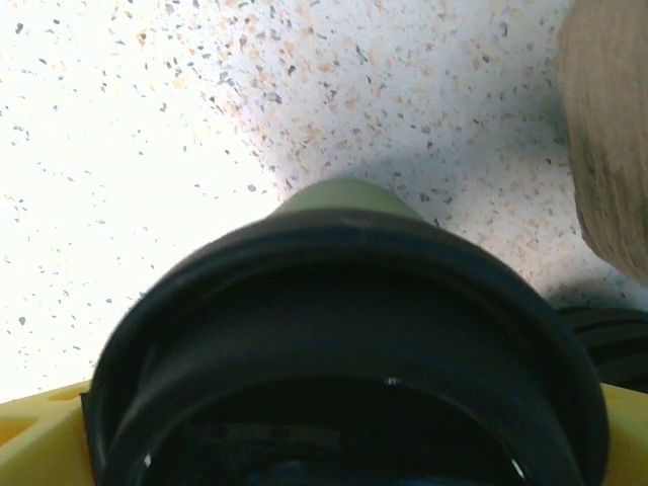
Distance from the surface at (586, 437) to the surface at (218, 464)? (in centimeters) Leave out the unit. 5.7
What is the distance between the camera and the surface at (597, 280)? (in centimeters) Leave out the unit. 16.9
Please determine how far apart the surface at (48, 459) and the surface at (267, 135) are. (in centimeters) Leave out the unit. 12.3
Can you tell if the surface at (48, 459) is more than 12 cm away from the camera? no
